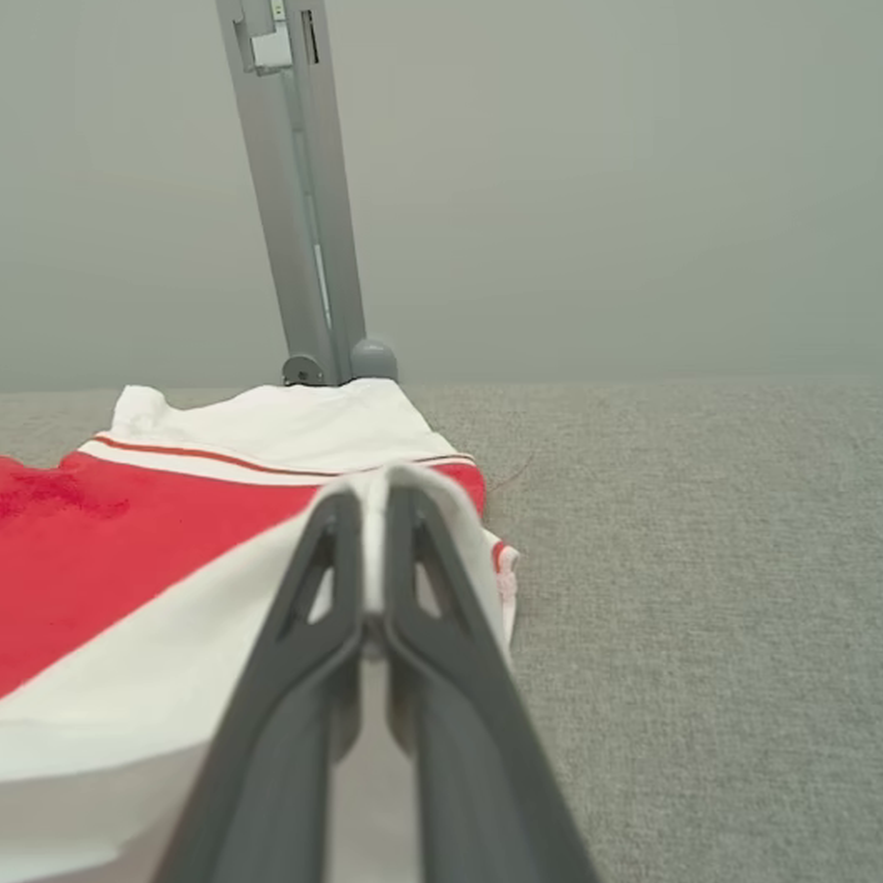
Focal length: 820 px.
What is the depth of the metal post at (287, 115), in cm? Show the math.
Physical size ≈ 7.2 cm
Edges: (240, 124), (338, 106)
Apparent size = √((338 − 240)² + (124 − 106)²) = 100 px
Depth = focal length × physical size ÷ apparent size = 820 × 7.2 ÷ 100 = 59.0 cm
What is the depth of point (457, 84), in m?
0.540
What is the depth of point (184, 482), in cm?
31.8
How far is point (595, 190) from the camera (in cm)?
56.0
